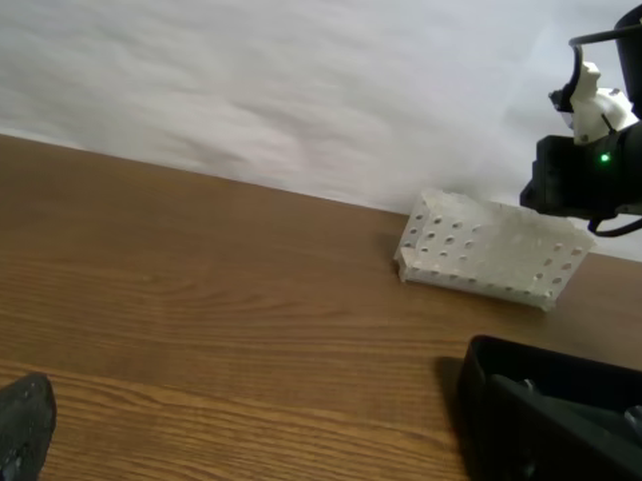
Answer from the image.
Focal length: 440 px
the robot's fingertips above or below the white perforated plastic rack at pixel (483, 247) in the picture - below
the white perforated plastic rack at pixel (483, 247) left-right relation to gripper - right
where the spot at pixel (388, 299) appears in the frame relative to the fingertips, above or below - above
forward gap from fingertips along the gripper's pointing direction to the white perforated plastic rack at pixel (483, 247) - 35.2 cm
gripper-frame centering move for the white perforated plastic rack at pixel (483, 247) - right: 21.3 cm / down: 13.8 cm
